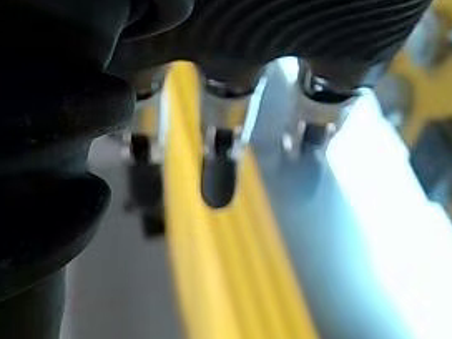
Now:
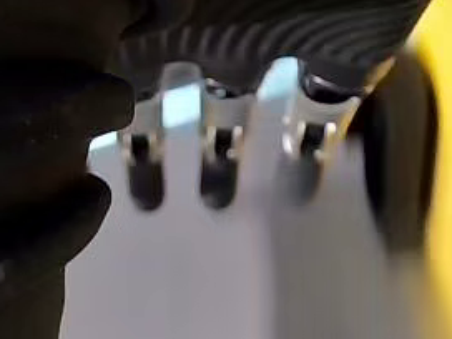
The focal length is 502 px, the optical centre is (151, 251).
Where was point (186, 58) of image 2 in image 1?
on the gripper
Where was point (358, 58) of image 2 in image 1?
on the gripper
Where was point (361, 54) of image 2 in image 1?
on the gripper
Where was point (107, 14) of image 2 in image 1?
on the gripper
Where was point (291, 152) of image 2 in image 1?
on the gripper
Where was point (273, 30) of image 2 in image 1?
on the gripper
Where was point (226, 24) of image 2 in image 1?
on the gripper
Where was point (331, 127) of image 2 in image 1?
on the gripper
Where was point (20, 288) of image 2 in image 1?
on the gripper
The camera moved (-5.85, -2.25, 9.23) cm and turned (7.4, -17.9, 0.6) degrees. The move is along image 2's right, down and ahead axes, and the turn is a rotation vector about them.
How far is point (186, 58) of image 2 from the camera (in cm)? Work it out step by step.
In image 1: it moves with the camera, so can't triangulate
Depth ≈ 10.3 cm
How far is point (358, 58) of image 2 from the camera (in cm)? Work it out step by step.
In image 1: it moves with the camera, so can't triangulate
Depth ≈ 10.8 cm
